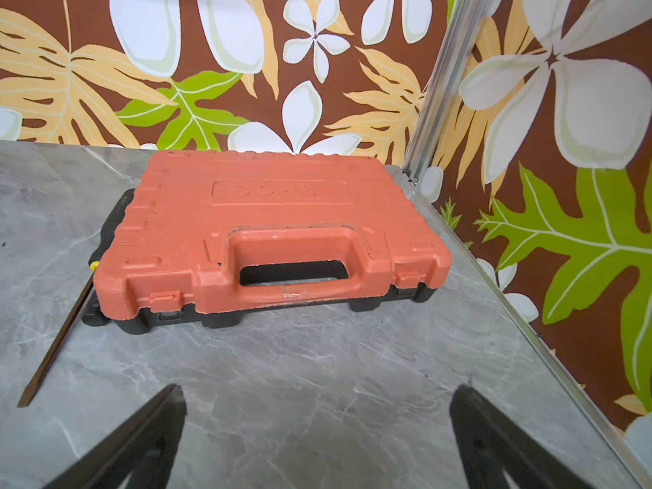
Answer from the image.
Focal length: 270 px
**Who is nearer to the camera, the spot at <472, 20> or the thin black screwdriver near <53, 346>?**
thin black screwdriver near <53, 346>

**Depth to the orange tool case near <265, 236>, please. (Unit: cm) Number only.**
21.5

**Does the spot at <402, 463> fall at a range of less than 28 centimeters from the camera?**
yes

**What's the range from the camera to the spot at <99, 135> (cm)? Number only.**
40.5

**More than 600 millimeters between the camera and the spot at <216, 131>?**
no

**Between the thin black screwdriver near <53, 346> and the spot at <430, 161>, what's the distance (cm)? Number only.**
55.0

